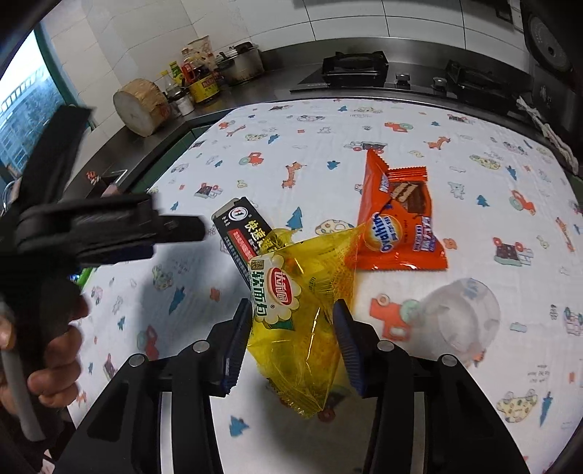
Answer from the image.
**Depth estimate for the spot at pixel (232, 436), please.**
122 mm or so.

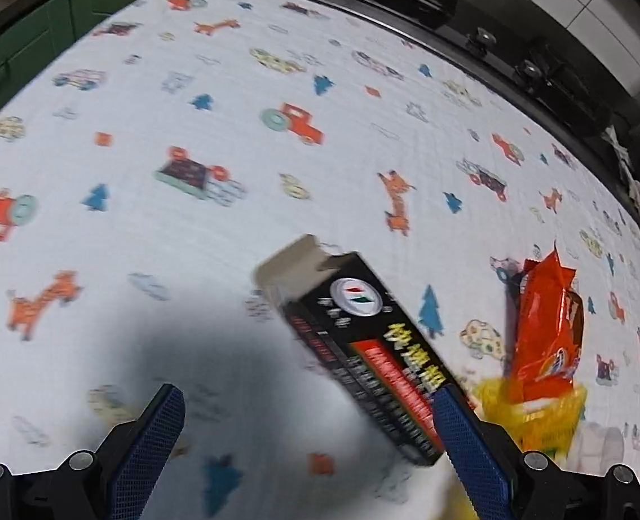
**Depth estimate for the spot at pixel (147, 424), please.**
80 mm or so.

